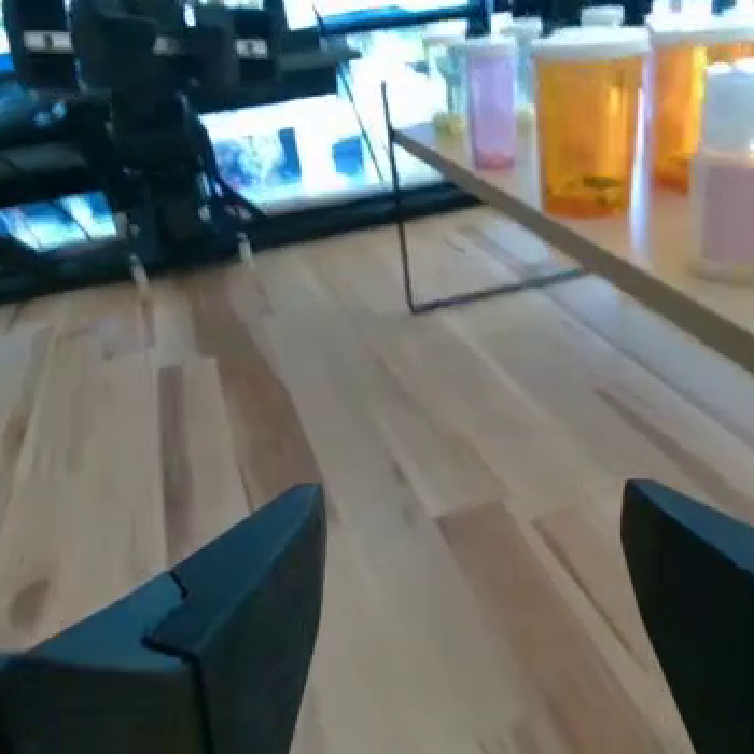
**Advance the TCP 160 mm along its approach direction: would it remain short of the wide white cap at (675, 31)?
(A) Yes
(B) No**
(A)

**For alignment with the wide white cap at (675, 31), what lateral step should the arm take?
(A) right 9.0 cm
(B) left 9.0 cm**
(A)

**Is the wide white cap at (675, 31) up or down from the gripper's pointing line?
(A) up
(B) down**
(A)

